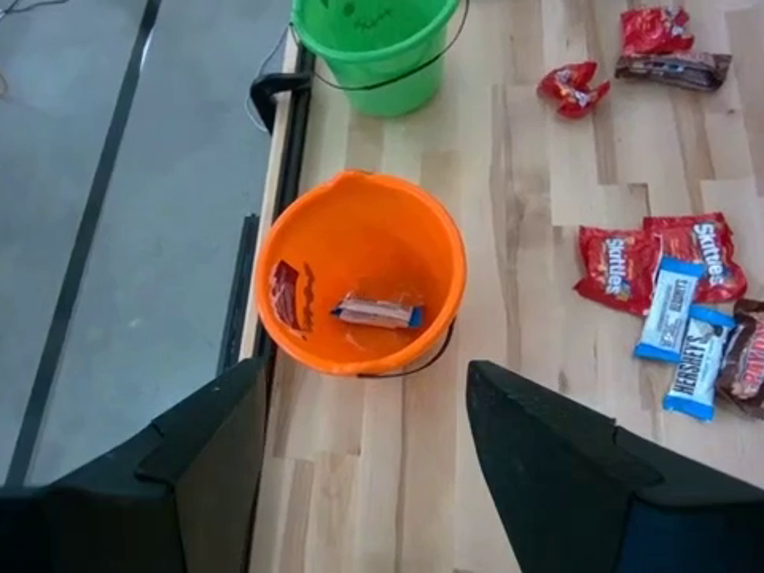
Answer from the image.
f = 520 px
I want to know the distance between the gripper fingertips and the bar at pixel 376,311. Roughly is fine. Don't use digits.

sixteen inches

